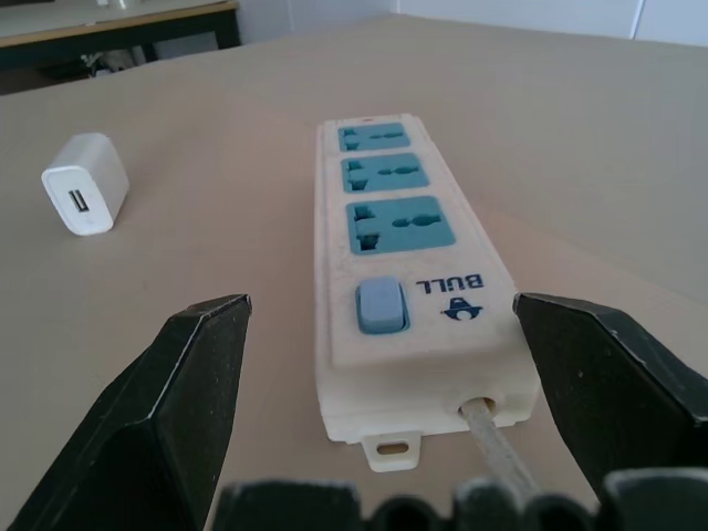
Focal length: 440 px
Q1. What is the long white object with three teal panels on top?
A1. It is a power strip.

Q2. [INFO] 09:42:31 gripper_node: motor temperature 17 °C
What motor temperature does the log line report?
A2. The log reports a motor temperature of 17 °C.

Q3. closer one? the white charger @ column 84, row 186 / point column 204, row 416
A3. point column 204, row 416

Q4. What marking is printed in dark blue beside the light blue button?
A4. The word BULL and a small logo

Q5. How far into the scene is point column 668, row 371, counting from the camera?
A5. Its depth is about 0.062 m.

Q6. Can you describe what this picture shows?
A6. A white power strip with teal sockets lies on a beige table between two black gripper fingers, with a small white charger off to the left.

